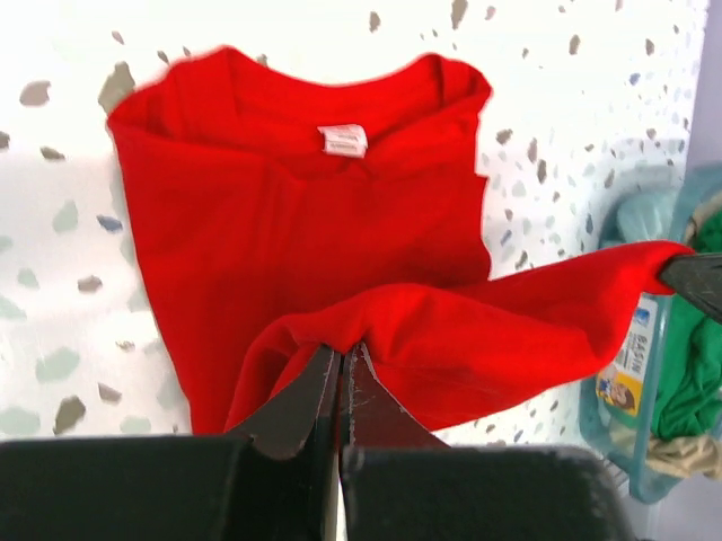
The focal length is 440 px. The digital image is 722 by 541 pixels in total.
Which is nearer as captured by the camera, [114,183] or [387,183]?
[114,183]

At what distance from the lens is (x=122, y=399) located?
9.20 inches

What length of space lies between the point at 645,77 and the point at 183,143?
473 mm

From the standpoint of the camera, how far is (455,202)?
322 mm

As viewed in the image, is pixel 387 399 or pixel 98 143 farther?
pixel 98 143

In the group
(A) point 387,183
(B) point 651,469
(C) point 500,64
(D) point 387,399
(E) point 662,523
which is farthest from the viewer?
(E) point 662,523

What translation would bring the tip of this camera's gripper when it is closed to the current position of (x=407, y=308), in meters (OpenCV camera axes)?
(0.022, -0.013, 0.006)

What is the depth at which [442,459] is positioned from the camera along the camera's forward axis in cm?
3.3

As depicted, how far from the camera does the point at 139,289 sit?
0.746 ft

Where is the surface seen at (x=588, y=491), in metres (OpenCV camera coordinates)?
(0.016, 0.016, 0.032)

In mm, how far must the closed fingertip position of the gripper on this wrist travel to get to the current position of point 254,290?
119

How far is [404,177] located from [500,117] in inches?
4.35

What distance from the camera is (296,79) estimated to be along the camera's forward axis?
0.247 m

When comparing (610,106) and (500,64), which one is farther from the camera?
(610,106)

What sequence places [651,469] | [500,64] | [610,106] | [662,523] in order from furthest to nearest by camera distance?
[662,523] → [651,469] → [610,106] → [500,64]

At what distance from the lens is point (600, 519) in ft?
0.100

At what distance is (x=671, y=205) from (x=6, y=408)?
20.35 inches

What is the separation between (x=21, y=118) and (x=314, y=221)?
145 millimetres

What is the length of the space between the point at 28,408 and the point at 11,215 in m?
0.093

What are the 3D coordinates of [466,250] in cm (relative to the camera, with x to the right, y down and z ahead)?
(7.4, -1.8, 33.1)

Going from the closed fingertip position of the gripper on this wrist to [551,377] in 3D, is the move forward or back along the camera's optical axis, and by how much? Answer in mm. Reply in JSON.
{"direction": "forward", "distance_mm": 23}

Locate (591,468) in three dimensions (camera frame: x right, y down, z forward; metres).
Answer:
(0.017, 0.015, 0.033)

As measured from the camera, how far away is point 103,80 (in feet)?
0.660

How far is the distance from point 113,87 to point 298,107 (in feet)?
0.304

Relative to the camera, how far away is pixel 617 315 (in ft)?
0.604

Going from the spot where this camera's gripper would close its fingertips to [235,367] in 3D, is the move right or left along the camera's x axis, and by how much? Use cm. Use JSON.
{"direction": "left", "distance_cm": 6.8}

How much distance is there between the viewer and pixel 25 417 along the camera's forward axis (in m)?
0.210
